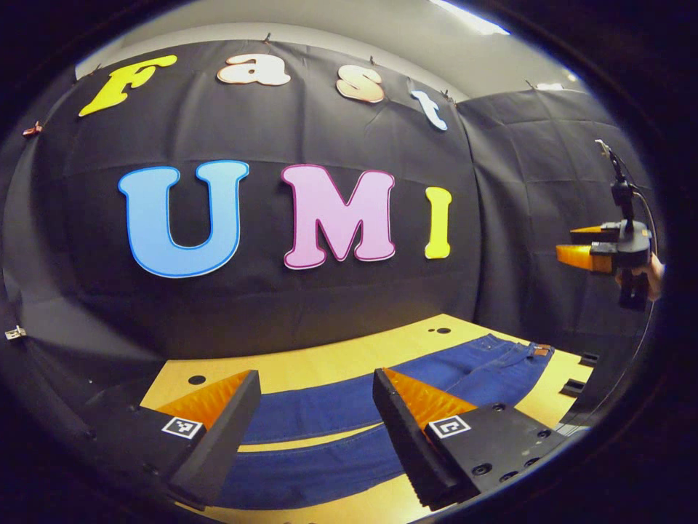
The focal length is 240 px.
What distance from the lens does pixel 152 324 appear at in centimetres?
38.7

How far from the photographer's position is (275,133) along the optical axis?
47.7cm

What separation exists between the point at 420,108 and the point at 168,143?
909mm

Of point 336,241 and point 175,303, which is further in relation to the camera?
point 336,241

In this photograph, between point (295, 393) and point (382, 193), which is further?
point (382, 193)

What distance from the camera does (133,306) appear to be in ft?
1.168

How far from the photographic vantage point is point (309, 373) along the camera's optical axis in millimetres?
475

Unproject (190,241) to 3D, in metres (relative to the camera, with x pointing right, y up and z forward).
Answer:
(-0.335, 0.051, 0.410)

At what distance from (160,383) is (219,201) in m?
0.519

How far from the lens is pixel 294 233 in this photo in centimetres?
52.9

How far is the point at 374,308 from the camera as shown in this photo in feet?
2.186

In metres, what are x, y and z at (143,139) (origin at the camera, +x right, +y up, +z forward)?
(-0.467, 0.342, 0.307)

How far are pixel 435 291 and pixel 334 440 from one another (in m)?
0.652

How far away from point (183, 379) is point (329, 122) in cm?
86.2

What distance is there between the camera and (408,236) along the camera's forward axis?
70.2cm

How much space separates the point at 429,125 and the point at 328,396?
105.7 centimetres

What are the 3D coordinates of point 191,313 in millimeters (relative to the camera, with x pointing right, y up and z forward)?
(-354, -134, 429)

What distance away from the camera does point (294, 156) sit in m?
0.509

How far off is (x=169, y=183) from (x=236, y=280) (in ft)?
0.987

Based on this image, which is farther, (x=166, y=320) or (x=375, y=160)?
(x=375, y=160)

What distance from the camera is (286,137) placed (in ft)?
1.615
